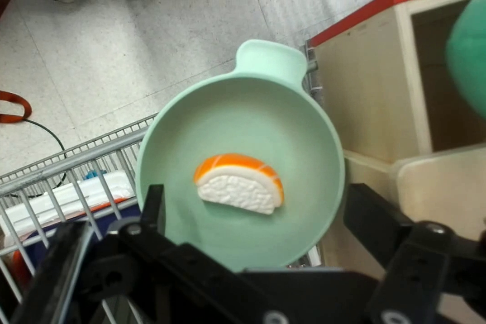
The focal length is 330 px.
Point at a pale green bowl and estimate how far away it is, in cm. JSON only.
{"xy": [243, 111], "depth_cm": 19.9}
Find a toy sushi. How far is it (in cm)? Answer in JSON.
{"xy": [240, 196], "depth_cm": 21.2}
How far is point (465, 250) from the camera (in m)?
0.11
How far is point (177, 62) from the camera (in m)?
0.91
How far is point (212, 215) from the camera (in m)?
0.22
